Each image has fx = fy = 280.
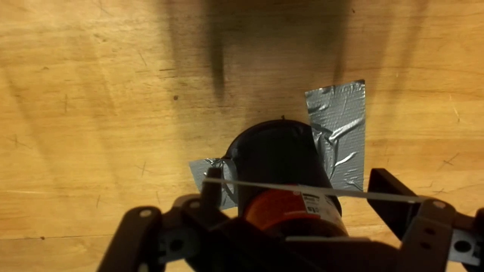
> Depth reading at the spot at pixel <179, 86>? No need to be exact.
roughly 9 in
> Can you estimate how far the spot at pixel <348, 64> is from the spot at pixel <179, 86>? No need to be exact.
roughly 5 in
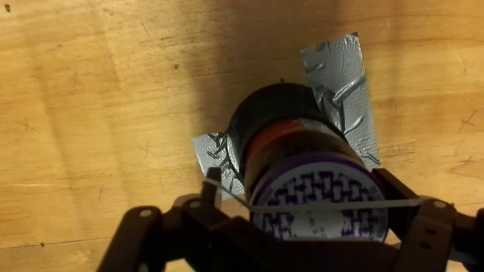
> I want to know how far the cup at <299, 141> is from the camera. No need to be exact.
roughly 6 in
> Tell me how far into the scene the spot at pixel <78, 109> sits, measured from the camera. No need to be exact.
roughly 10 in
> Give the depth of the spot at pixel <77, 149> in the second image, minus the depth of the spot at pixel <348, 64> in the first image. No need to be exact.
2 in
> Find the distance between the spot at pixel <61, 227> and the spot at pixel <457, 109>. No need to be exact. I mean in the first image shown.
roughly 16 in
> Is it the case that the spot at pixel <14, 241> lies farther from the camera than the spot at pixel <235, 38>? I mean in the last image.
yes
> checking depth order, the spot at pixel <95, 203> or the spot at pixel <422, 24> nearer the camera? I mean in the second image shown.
the spot at pixel <422, 24>
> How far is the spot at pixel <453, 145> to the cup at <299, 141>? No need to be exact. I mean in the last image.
roughly 8 in
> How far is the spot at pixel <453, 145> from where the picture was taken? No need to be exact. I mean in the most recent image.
roughly 10 in
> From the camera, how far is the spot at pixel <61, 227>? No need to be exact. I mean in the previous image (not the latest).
roughly 12 in
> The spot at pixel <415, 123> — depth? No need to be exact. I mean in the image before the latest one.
roughly 10 in
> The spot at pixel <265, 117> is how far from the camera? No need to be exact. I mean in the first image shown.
roughly 10 in
